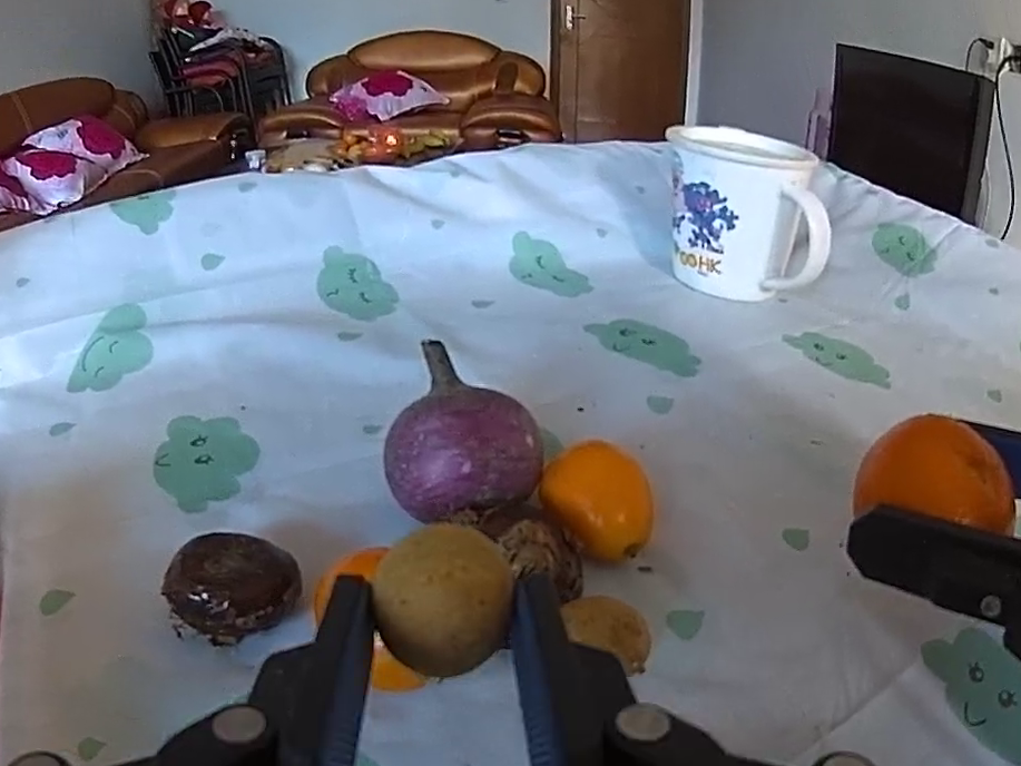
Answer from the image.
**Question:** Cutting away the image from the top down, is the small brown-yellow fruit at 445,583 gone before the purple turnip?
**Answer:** No.

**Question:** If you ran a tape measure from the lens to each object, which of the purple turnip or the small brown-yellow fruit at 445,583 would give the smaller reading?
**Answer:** The small brown-yellow fruit.

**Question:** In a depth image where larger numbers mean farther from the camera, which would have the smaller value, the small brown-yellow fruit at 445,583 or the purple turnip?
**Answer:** The small brown-yellow fruit.

